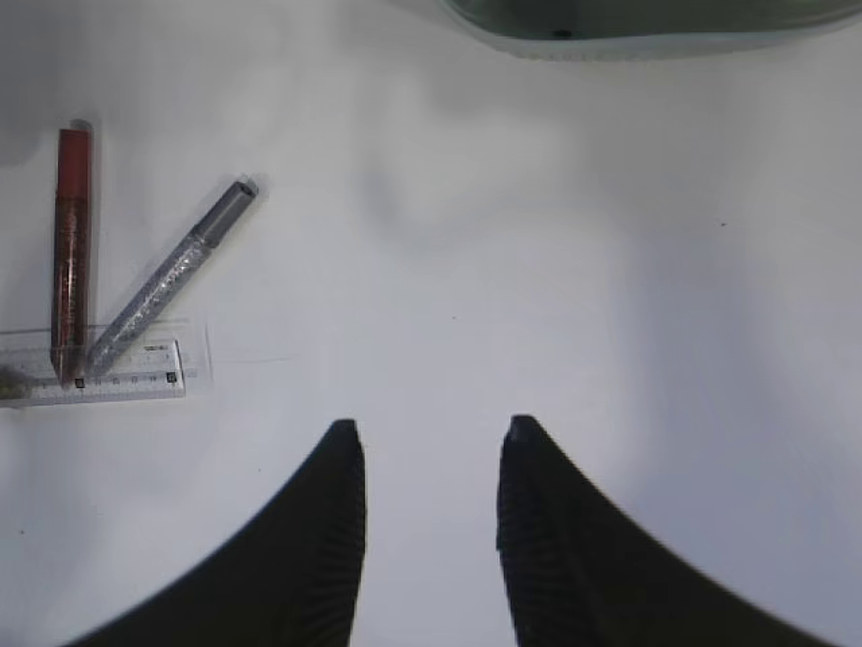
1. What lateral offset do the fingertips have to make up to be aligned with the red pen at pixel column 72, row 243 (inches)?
6.7 in left
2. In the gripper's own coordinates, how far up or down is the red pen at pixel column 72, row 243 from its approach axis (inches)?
1.5 in down
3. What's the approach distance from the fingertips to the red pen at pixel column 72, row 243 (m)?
0.214 m
